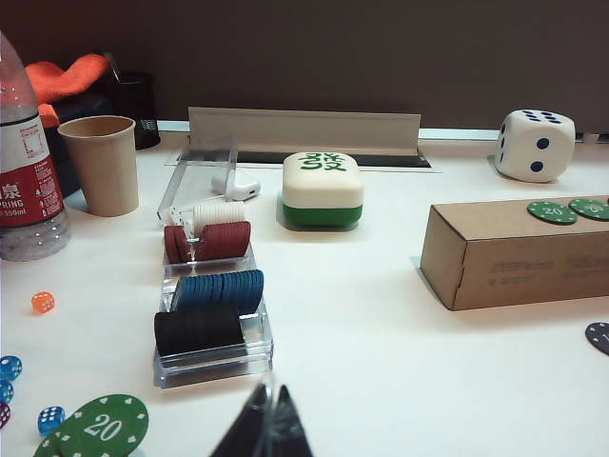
Depth estimate for the large white die at [535, 143], please. Answer in centimetres. Digits only. 57.4
Check: the surface at [576, 68] nearer than 100 centimetres to camera? Return a boolean. True
Could you work out the distance between the surface at [276, 229] and the large white die at [535, 143] (centimetres)? Digits only. 36.9
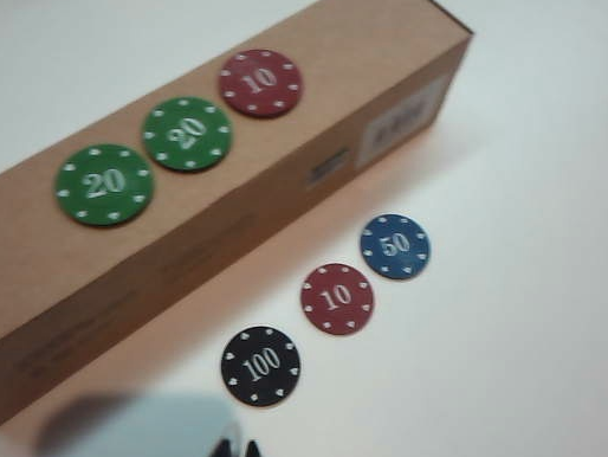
Depth estimate for the blue chip at [395, 248], please. Answer in centimetres. Digits only. 29.3
Check: the rectangular box at [19, 270] nearer than 30 centimetres to camera? Return a boolean. True
Could you work out the distance between the surface at [372, 191] and the blue chip at [395, 248] (centimetres)? Digits only. 3.7
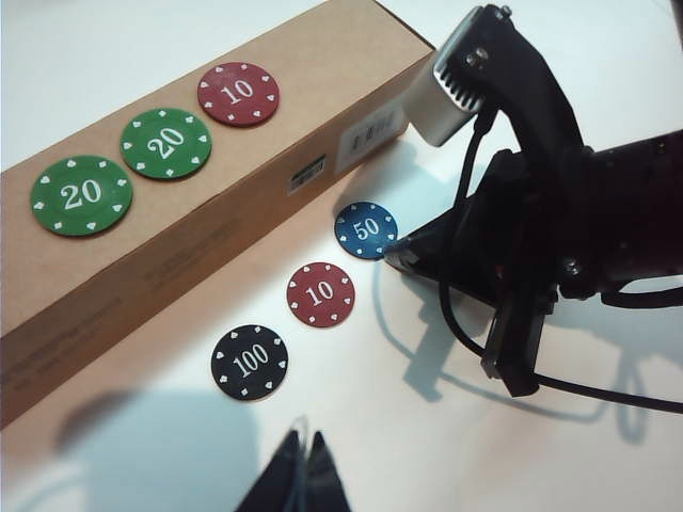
Depth estimate for the black chip at [251, 362], please. Answer in centimetres. Digits only. 24.8
Check: the red chip at [320, 293] nearer than 60 centimetres to camera? Return a boolean. True
Could you work out the distance between the surface at [412, 102] and the black chip at [251, 362] (centimetres)? Digits only. 14.8
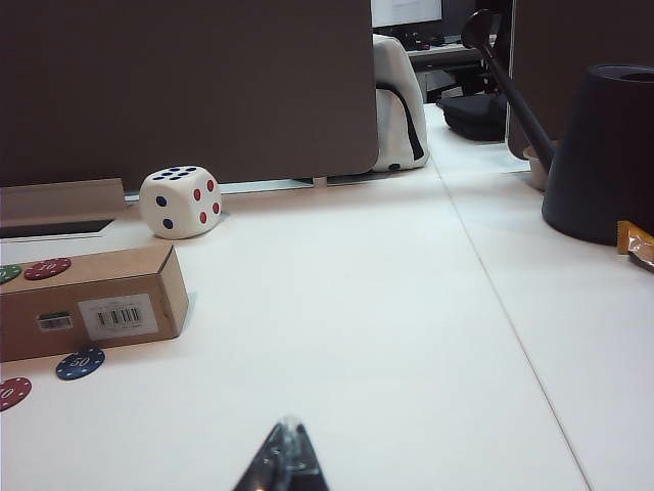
Depth estimate for the big die at [182, 202], please. Answer in centimetres. Digits only. 60.7
Check: the surface at [211, 292] nearer than 22 centimetres to camera? Return a boolean. False
Could you work out the distance between the surface at [459, 62] and the big die at [182, 202] (centimetres)? Digits only. 284.2
